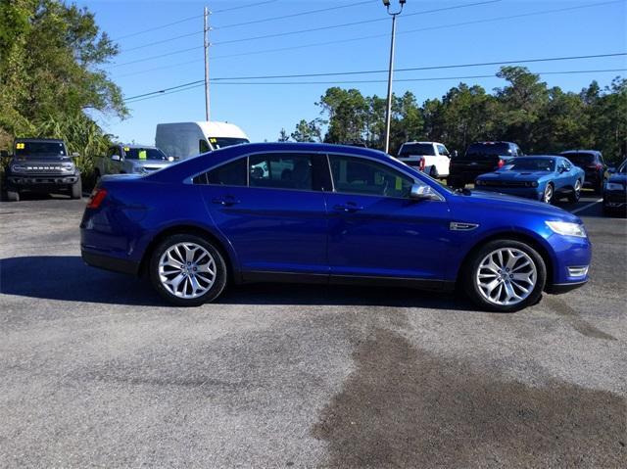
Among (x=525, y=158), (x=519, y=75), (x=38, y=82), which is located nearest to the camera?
(x=525, y=158)

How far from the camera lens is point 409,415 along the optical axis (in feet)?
10.6

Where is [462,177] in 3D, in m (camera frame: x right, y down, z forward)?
(5.34, -2.03, 19.44)

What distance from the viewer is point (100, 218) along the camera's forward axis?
17.3ft

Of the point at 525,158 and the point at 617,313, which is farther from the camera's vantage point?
the point at 525,158

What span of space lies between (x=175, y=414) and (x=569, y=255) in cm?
388

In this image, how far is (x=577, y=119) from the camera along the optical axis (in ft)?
190

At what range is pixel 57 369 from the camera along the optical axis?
12.3 feet

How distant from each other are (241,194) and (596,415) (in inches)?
132

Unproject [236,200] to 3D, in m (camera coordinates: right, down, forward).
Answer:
(-0.72, -0.32, 5.11)

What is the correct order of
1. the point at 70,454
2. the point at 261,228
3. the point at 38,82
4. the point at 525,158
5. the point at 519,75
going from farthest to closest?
1. the point at 519,75
2. the point at 38,82
3. the point at 525,158
4. the point at 261,228
5. the point at 70,454

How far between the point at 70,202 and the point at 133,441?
14.1m

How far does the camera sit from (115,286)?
19.6ft

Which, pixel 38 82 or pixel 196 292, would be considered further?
pixel 38 82

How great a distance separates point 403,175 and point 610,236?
7078mm

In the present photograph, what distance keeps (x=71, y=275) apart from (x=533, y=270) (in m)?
5.11

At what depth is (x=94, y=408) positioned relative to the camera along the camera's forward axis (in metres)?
3.23

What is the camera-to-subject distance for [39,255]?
7.63 m

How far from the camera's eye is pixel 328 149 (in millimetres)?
5281

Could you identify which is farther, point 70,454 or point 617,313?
point 617,313

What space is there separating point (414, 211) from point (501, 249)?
0.90 meters

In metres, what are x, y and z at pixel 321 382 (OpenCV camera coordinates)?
(0.06, 0.99, 3.65)

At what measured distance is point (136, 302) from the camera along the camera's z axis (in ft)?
17.7
